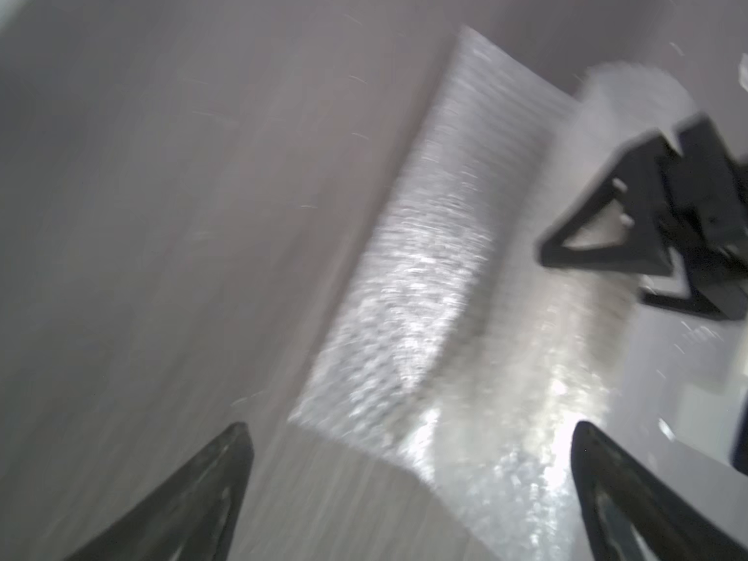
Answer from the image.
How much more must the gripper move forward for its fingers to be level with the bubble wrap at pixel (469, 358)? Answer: 12.3 cm
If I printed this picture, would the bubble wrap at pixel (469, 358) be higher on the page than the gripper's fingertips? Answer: yes
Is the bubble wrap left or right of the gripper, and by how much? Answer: 5.1 cm right
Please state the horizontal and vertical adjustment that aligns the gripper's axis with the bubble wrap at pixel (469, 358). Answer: 5.1 cm right, then 8.3 cm down
